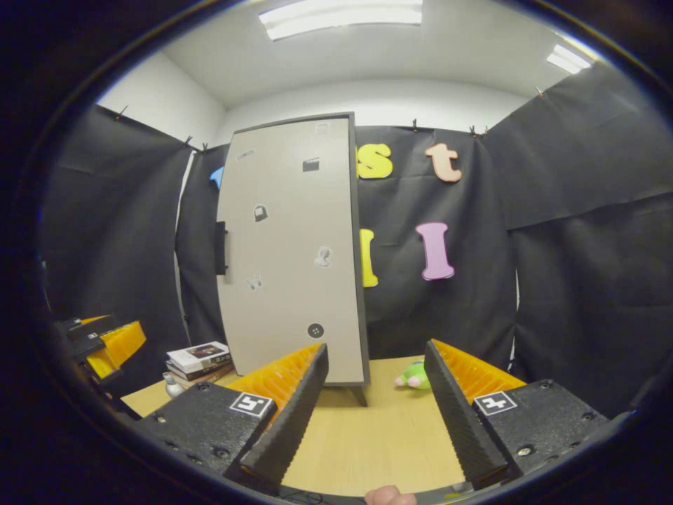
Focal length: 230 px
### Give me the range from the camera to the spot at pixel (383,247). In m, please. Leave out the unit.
1.07

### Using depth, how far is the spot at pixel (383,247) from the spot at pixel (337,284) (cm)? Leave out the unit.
62

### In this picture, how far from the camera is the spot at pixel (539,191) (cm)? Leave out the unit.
66

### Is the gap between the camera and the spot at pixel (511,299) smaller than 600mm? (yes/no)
no

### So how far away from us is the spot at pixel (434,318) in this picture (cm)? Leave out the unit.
99

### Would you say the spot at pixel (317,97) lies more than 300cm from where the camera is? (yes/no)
no

